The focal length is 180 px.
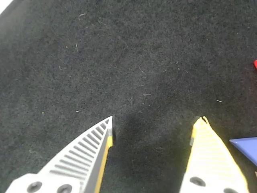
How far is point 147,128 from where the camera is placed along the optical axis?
14.6 centimetres

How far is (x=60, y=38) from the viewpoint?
5.81 inches

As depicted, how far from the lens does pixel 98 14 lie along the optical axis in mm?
150

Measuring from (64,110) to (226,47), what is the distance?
0.14 m

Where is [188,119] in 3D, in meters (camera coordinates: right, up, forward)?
(0.052, -0.020, 0.148)

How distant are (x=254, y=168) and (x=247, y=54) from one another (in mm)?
95

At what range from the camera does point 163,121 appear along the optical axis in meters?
0.15

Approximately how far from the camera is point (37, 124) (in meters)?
0.14

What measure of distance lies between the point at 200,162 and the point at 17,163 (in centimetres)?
13.0

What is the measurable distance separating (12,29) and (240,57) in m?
0.19

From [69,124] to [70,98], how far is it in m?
0.02

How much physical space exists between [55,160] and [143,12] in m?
0.13

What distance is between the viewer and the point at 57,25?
0.485 ft

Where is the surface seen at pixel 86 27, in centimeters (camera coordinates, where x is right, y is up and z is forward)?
(-3.1, 5.4, 14.9)

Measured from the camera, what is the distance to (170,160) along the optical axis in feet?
0.48

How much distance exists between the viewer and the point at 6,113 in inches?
5.62

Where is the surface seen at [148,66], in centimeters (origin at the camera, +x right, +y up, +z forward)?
(2.0, 2.3, 14.8)

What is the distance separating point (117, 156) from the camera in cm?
14.3
